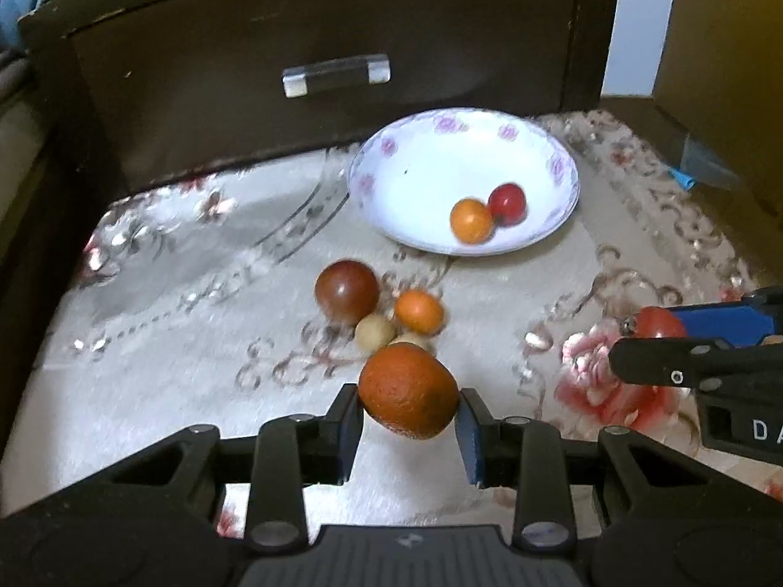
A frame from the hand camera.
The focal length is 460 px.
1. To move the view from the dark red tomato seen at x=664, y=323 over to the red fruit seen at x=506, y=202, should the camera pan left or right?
Left.
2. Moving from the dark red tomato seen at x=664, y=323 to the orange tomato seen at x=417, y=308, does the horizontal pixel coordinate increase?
No.
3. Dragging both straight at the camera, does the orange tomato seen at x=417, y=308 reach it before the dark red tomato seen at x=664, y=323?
No.
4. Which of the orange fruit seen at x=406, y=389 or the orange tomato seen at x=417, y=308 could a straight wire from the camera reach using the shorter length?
The orange fruit.
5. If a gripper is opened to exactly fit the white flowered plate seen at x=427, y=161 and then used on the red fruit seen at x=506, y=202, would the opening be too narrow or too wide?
Too wide.
